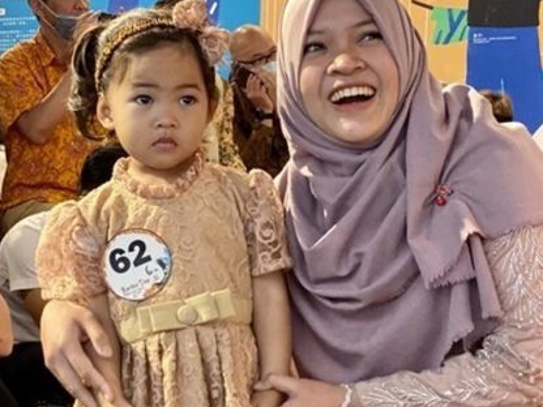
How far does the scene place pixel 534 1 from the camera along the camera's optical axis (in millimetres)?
5680

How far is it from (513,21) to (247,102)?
1990 millimetres

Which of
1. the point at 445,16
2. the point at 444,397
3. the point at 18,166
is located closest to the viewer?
the point at 444,397

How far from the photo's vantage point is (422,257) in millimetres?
1452

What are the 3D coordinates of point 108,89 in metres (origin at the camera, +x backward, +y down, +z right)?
(-1.63, -0.17, -0.24)

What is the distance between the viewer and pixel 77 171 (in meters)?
3.84

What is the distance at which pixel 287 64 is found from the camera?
160 centimetres

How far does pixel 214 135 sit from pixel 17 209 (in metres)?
1.18

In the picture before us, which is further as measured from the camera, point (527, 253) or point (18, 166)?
point (18, 166)

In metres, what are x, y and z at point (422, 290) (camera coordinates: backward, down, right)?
(-1.49, 0.12, 0.21)

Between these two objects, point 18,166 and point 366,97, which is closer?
point 366,97

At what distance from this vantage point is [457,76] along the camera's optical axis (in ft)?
19.5

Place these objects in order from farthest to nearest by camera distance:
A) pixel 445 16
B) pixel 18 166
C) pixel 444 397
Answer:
1. pixel 445 16
2. pixel 18 166
3. pixel 444 397

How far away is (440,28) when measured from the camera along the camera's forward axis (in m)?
5.96

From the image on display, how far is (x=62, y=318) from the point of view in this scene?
1.50 meters

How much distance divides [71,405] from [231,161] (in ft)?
3.54

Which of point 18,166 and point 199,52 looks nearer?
point 199,52

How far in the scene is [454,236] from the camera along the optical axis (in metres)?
1.45

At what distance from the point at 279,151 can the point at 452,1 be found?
2.06 m

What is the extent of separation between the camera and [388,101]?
5.01ft

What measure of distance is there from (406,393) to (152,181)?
47 centimetres

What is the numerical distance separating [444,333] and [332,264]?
18 centimetres

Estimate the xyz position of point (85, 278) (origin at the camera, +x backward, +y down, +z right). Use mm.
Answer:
(-1548, 106, -262)
